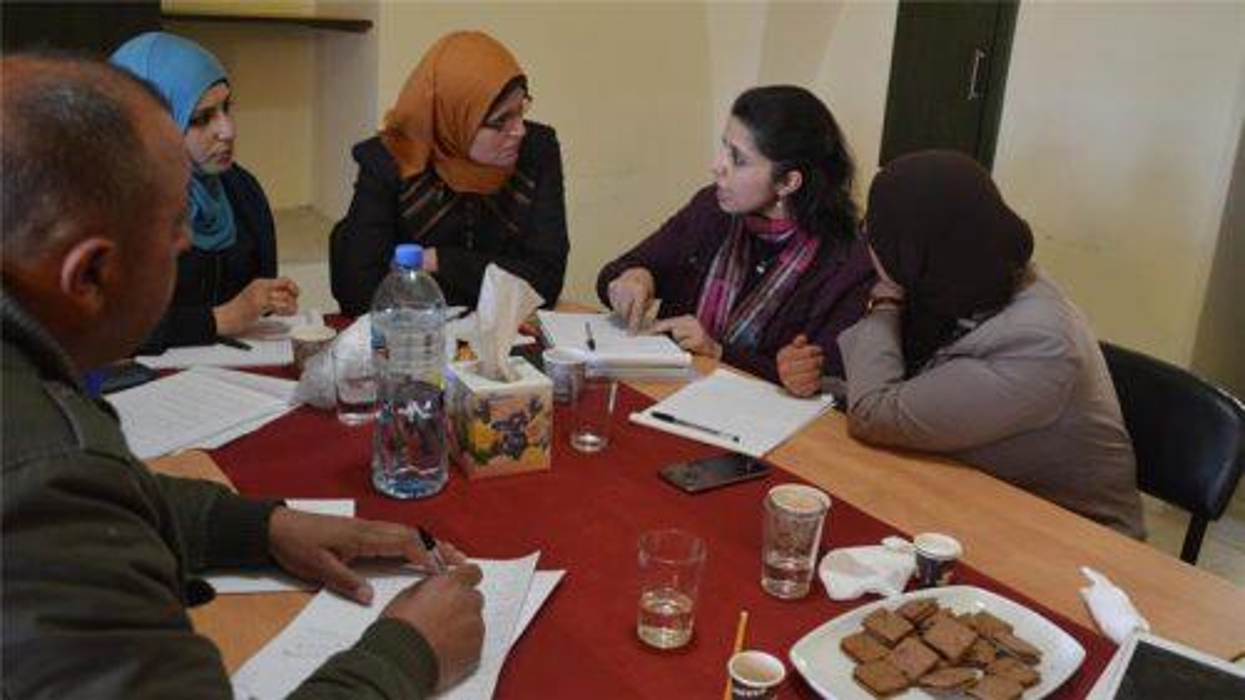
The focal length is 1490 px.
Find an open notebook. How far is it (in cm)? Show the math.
Pixel: (733, 412)
Opposite edges: (633, 414), (830, 407)
Span in pixels = √((830 − 633)² + (414 − 407)²) = 197 px
True span ≈ 25.0 cm
Depth = focal length × true span / span in pixels = 1490 × 25.0 / 197 = 189.1 cm
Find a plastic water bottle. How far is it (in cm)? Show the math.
Pixel: (409, 379)
Opposite edges: (409, 245), (409, 496)
Span in pixels = 496 − 245 = 251 px
True span ≈ 28.6 cm
Depth = focal length × true span / span in pixels = 1490 × 28.6 / 251 = 169.8 cm
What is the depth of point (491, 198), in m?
2.464
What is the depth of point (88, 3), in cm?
248.8
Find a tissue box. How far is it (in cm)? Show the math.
Pixel: (499, 419)
Opposite edges: (469, 362), (526, 469)
Span in pixels = √((526 − 469)² + (469 − 362)²) = 121 px
True span ≈ 13.5 cm
Depth = focal length × true span / span in pixels = 1490 × 13.5 / 121 = 166.2 cm
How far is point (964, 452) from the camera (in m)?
1.840
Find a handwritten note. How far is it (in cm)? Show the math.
Pixel: (354, 619)
Opposite edges: (235, 676), (556, 584)
Span in pixels = √((556 − 235)² + (676 − 584)²) = 334 px
True span ≈ 30.9 cm
Depth = focal length × true span / span in pixels = 1490 × 30.9 / 334 = 137.8 cm
